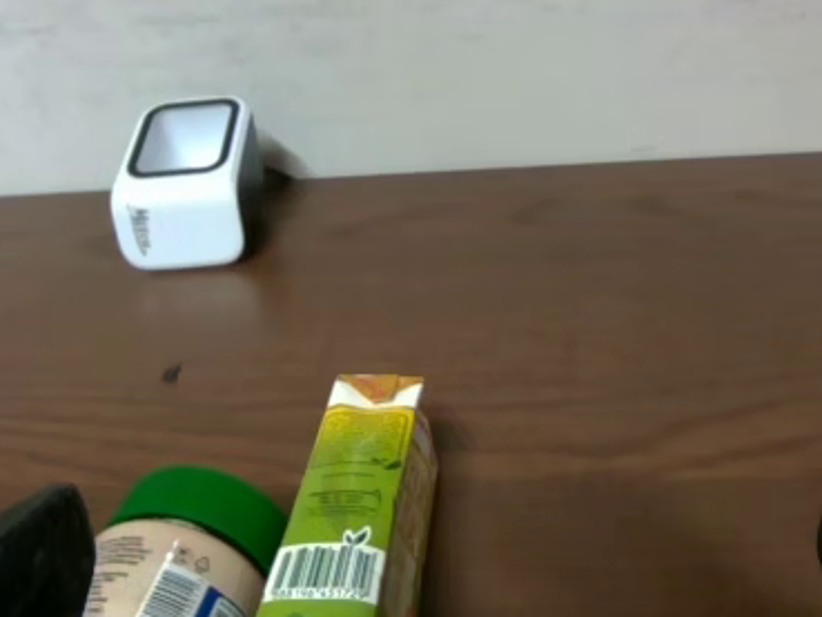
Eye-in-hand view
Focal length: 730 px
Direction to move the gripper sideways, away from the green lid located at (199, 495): right.
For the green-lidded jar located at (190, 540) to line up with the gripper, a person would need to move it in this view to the right.
